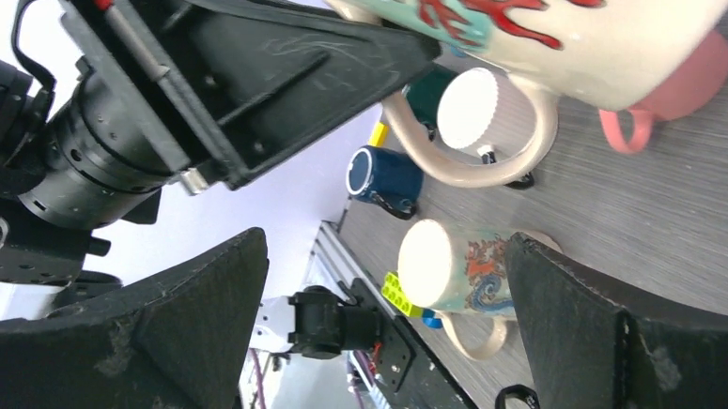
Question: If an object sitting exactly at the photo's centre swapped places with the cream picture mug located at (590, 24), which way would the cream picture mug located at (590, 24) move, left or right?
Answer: Left

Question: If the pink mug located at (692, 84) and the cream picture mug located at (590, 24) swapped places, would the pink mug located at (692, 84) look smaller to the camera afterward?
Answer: No

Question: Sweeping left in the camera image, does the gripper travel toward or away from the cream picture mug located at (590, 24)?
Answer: Away from

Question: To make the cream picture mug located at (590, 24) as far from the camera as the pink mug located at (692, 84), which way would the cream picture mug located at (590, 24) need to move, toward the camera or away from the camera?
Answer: Away from the camera

